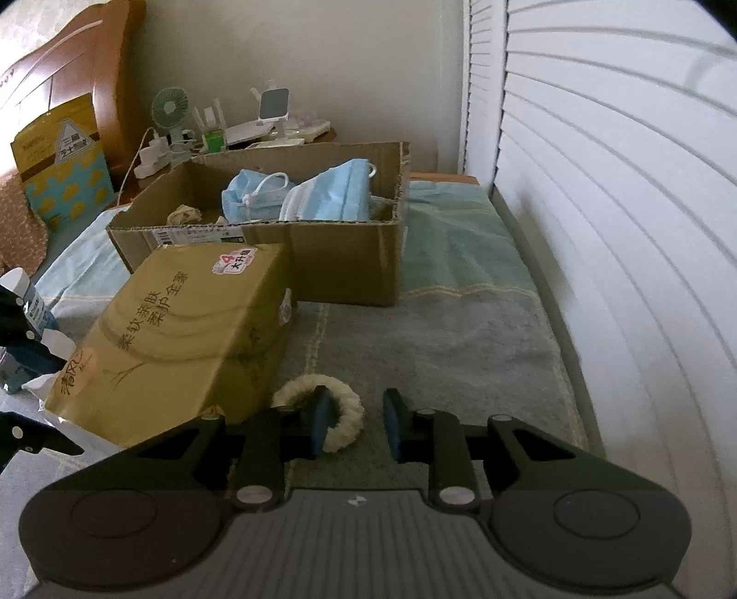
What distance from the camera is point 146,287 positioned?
163mm

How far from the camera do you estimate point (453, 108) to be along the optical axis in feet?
2.419

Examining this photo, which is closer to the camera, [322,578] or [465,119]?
[322,578]

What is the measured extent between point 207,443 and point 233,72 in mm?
994

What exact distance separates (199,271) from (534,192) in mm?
280

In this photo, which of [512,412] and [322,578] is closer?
[322,578]

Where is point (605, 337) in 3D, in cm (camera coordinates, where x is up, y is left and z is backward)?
(-1.3, -14.4, -16.2)

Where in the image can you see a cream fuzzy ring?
(343, 415)

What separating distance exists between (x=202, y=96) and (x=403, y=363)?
0.987 meters

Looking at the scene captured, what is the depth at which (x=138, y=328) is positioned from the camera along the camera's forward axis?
0.460 feet

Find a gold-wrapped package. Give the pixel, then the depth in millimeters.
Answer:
[184, 332], 137 millimeters

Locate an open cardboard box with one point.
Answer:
(341, 258)

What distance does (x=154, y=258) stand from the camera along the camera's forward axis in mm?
186

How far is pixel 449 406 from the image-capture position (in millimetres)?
163

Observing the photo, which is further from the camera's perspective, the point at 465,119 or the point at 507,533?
the point at 465,119

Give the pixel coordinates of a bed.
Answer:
[484, 332]

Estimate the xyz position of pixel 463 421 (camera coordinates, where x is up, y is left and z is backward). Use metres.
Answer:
(-0.051, -0.052, -0.157)

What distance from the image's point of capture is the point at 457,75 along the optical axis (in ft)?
2.204

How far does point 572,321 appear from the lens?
8.04 inches

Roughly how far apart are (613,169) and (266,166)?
287mm

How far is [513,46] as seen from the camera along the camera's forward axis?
0.254 m
